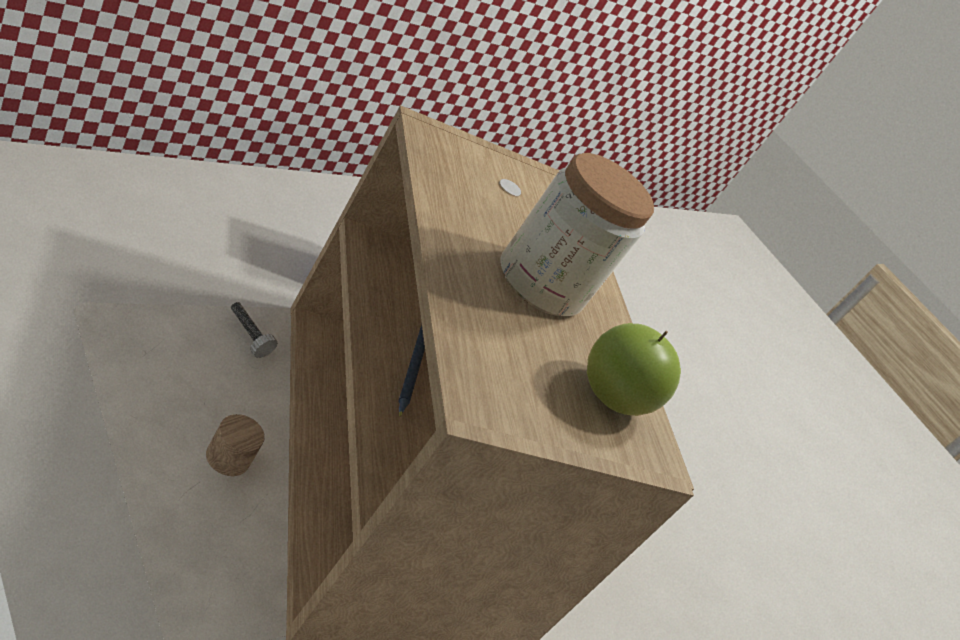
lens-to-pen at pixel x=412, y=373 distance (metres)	0.84
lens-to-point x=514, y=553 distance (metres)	0.72
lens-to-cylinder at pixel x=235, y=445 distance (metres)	0.84
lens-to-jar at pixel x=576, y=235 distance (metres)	0.73
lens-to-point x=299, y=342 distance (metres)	1.02
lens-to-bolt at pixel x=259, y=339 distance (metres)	0.98
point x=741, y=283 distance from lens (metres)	1.77
